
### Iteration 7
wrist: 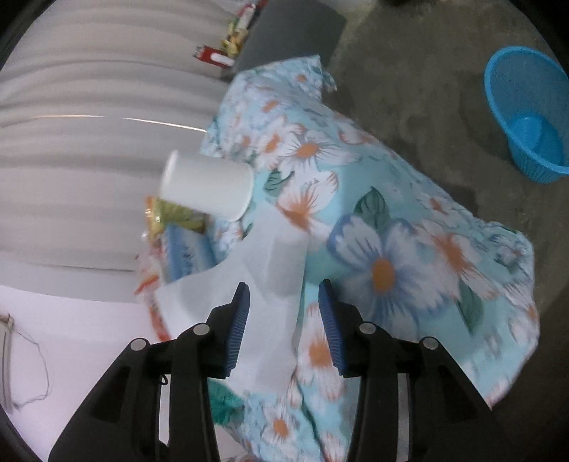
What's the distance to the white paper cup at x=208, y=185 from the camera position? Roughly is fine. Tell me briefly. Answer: Looks like 8 inches.
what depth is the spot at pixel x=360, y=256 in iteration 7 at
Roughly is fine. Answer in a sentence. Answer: It's 4 inches away.

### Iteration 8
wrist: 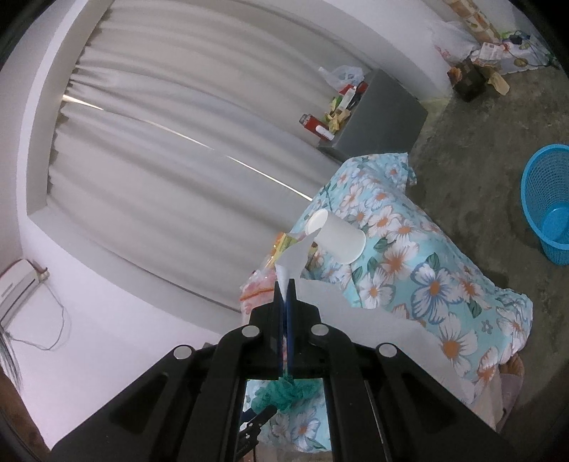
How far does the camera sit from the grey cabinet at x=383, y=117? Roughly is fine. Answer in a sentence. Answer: That's 36 inches.
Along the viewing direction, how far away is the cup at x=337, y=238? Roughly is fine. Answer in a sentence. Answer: It's about 13 inches away.
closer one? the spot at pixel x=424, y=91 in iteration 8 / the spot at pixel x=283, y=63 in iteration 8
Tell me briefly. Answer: Looks like the spot at pixel x=424, y=91 in iteration 8.
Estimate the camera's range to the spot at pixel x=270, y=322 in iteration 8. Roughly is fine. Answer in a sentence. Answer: It's roughly 3 inches from the lens.
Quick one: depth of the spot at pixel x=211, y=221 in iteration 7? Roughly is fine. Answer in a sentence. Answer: It's roughly 11 inches from the lens.
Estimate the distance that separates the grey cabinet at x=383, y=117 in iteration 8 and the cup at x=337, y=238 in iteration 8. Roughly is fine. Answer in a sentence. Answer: That's roughly 37 inches.
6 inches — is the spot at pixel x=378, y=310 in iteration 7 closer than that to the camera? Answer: yep
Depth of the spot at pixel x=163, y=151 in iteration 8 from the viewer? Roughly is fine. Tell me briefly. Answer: About 43 inches.
